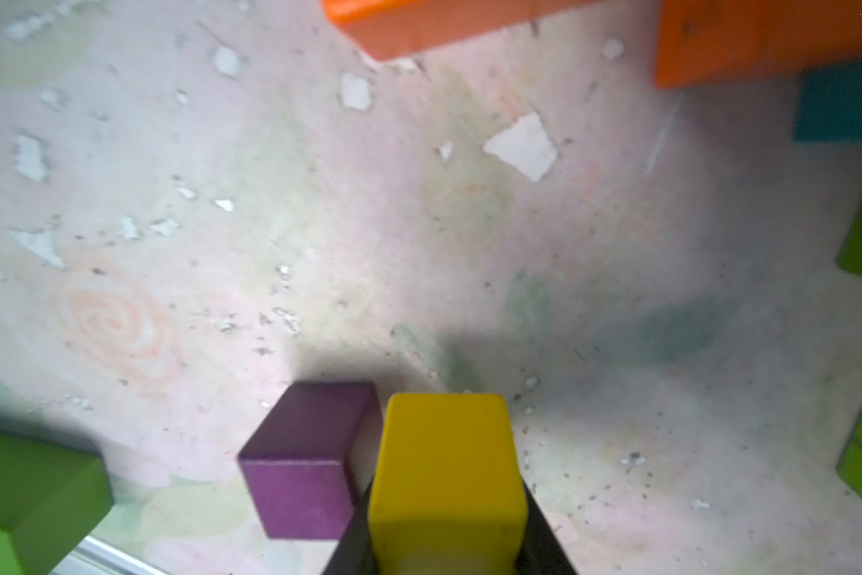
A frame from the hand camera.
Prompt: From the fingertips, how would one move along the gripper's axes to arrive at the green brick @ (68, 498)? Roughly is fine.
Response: Travel 13 cm to the left, 3 cm down and 1 cm forward.

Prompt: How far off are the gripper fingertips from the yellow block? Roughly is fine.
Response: Distance is 4 cm.

